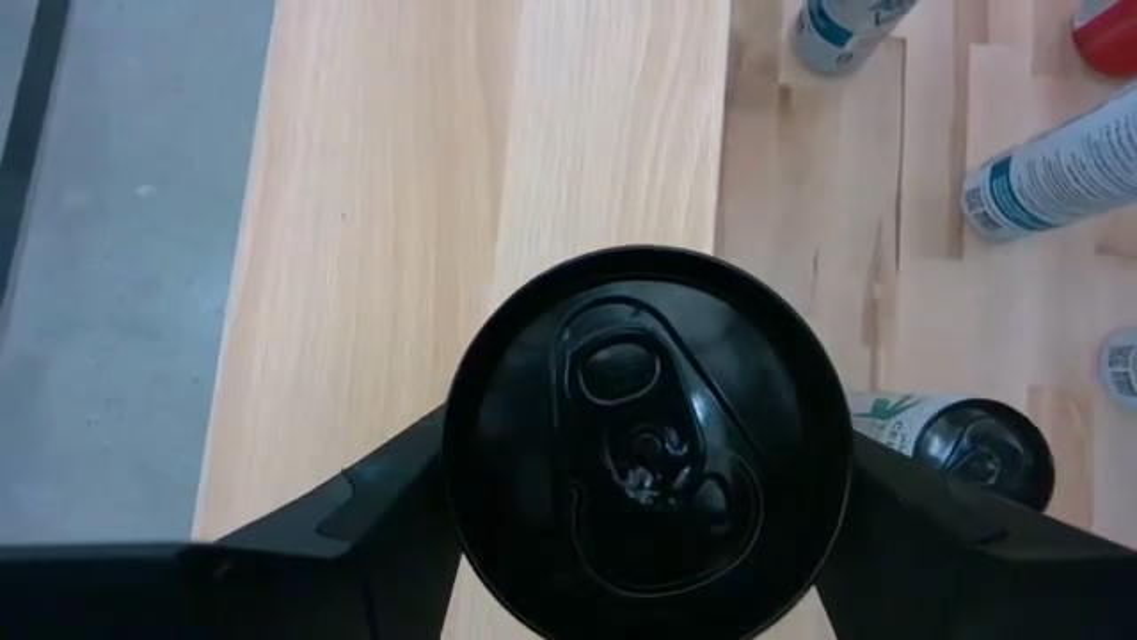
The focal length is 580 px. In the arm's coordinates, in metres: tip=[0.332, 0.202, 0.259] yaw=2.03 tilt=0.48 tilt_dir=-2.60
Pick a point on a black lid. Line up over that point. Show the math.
Black lid: at (649, 436)
Going straight down, the gripper lands at: (626, 425)
Gap right in the image ≈ 0.002 m
Gap up in the image ≈ -0.001 m
Image right, in the arm's axes = (cos(yaw), sin(yaw)) = (cos(2.03), sin(2.03)) = (-0.443, 0.896)
Image up, in the arm's axes = (-sin(yaw), cos(yaw)) = (-0.896, -0.443)
Move = gap right × image right + gap up × image up = 0.002 × (-0.443, 0.896) + (-0.001) × (-0.896, -0.443) = (0.000, 0.002) m
Goal = tip + move = (0.332, 0.202) + (0.000, 0.002) = (0.332, 0.204) m
Length of the move = √(0.000² + 0.002²) = 0.002 m
Lined up before moving (within 0.02 m)? 0.002 < 0.02, so yes
